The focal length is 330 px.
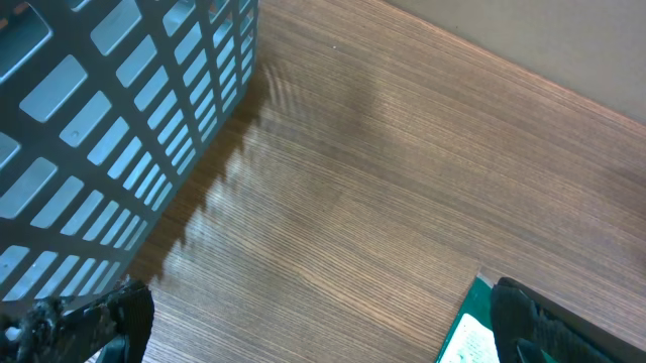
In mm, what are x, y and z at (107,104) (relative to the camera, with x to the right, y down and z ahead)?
(-103, -37, 154)

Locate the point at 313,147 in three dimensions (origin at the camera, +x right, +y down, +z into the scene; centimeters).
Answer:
(-1.2, -3.8, 36.3)

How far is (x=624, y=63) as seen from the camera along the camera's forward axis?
0.384m

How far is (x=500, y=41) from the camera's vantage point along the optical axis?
43.1cm

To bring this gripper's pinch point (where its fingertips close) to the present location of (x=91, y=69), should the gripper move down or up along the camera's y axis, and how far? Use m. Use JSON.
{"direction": "up", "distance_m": 0.081}

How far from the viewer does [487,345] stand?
0.299 meters

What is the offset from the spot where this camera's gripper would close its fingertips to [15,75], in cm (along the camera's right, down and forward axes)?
(-10.3, -7.0, 1.4)

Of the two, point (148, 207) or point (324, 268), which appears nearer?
point (148, 207)

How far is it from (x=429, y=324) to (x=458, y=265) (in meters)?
0.067

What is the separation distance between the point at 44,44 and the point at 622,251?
1.688 feet

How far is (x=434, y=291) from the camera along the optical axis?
323 mm

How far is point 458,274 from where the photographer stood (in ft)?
1.091

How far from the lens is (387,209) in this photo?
348 mm

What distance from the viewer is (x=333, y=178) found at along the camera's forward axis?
0.353m

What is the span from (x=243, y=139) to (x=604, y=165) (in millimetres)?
438

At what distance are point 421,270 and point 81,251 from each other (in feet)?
0.926

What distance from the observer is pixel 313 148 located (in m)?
0.363

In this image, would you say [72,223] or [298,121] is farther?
[298,121]

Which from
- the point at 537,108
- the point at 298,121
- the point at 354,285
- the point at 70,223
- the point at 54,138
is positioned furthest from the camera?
the point at 537,108

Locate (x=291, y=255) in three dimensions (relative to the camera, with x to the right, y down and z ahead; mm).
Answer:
(-32, 72, 320)

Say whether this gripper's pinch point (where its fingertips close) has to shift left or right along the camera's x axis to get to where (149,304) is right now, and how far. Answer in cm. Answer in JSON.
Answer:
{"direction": "left", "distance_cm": 4.9}

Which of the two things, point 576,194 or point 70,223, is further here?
point 576,194

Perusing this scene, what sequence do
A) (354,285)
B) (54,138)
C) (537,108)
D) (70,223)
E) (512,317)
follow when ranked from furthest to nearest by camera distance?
(537,108), (354,285), (70,223), (54,138), (512,317)

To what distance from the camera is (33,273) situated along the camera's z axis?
16.0cm

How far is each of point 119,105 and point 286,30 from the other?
0.303 meters

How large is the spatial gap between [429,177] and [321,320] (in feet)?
0.625

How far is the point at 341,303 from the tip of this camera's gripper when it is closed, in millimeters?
230
